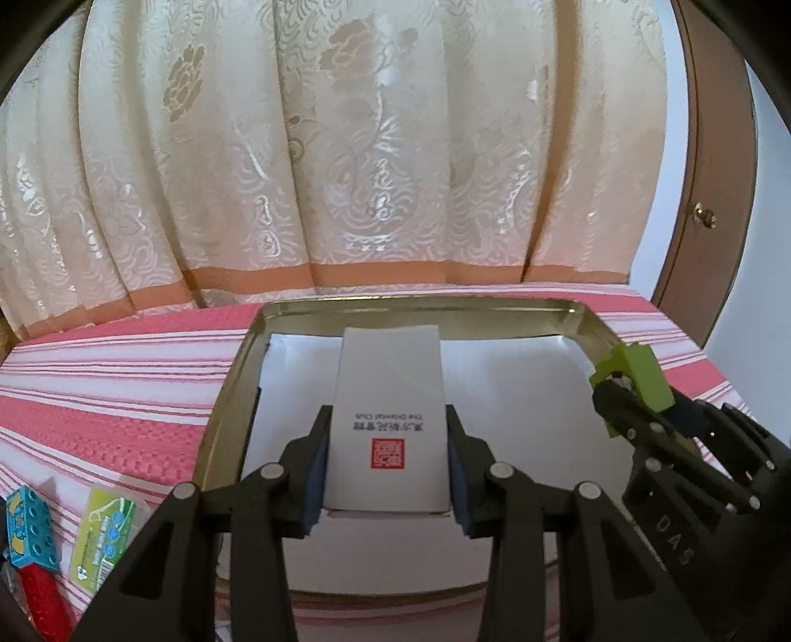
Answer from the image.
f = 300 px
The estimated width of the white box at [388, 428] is four centimetres.
